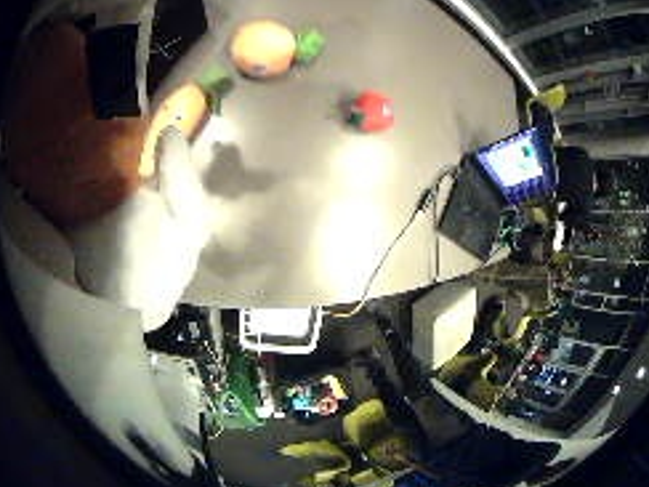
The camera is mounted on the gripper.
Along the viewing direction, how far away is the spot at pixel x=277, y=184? It's roughly 33.6 cm from the lens.
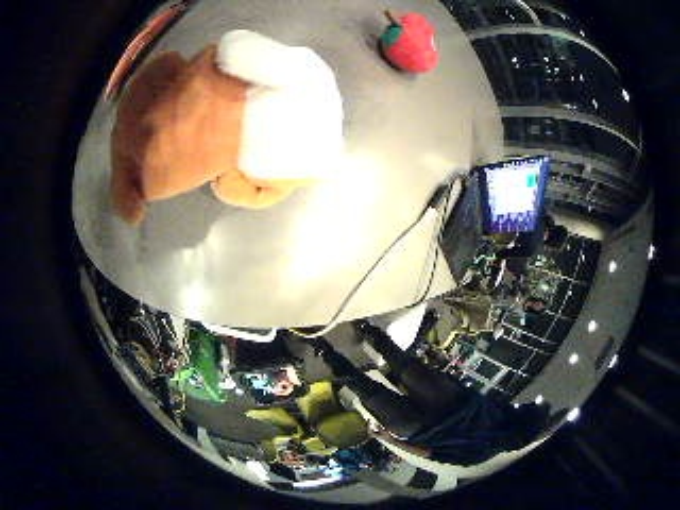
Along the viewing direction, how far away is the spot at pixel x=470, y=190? It's roughly 36.4 cm from the lens.
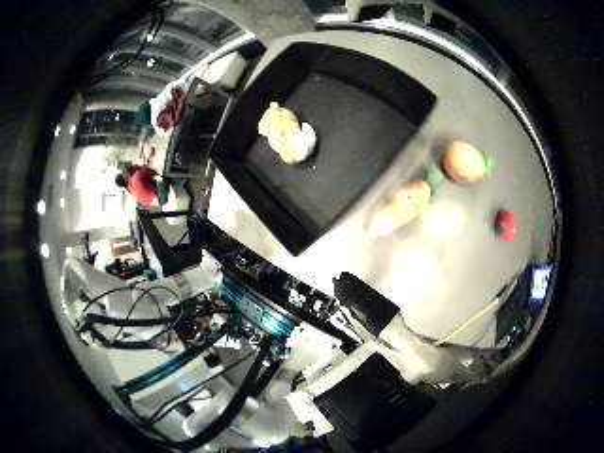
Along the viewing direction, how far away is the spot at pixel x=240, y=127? It's roughly 33.8 cm from the lens.
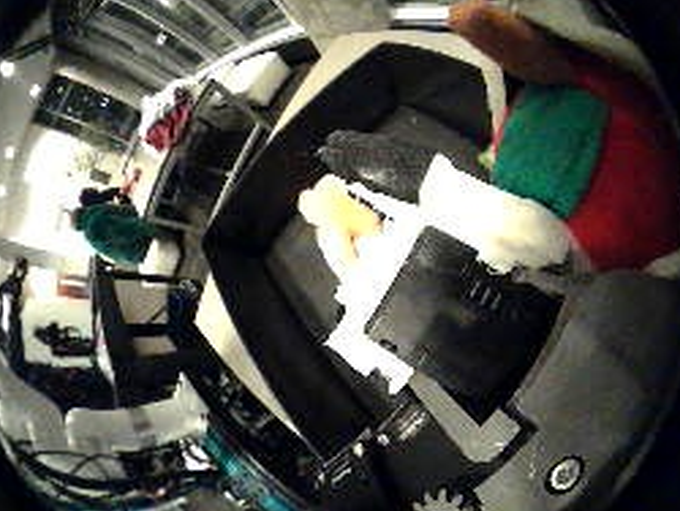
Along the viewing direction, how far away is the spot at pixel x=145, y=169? It's roughly 103.1 cm from the lens.
